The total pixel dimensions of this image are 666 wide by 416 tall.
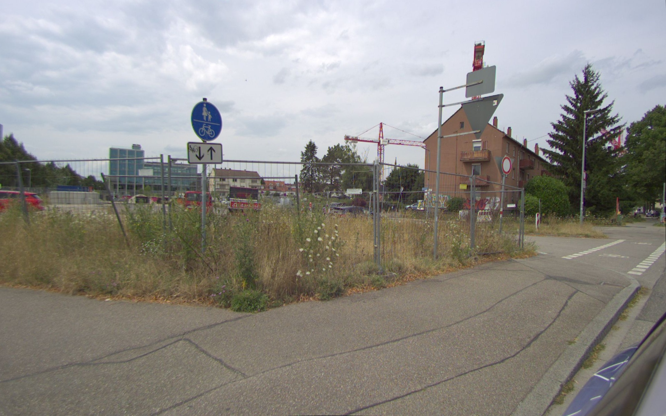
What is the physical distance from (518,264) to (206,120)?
7247 millimetres

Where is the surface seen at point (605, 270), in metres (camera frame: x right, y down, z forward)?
(6.45, 1.49, 8.02)

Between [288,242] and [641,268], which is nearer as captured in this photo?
[288,242]

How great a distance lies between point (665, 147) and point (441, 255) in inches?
2266

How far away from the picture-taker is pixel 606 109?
4147 centimetres

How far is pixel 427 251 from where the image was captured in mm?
7210

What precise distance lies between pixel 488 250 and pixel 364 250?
407 cm

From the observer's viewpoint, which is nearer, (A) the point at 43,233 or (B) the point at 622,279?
(A) the point at 43,233

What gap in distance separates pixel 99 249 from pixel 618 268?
37.4 feet

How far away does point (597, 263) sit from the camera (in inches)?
360

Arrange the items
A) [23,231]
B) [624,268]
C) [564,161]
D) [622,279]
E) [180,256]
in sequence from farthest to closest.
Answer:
[564,161] > [624,268] > [622,279] > [23,231] > [180,256]

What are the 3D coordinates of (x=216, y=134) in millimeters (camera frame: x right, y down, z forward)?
(-1864, -1112, 5740)

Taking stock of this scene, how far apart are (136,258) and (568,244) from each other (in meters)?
15.8

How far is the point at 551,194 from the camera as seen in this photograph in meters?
39.1

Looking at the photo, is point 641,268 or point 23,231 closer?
point 23,231

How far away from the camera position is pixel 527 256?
933 centimetres

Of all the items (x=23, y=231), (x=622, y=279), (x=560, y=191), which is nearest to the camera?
(x=23, y=231)

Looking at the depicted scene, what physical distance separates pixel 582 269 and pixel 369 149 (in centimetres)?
5871

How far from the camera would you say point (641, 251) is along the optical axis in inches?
496

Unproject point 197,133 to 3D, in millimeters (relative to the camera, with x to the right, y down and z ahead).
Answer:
(-2069, -1073, 5437)

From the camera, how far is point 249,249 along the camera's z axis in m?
5.59

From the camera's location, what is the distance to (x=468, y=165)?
4164 centimetres

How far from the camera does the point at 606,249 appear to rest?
12.9 meters
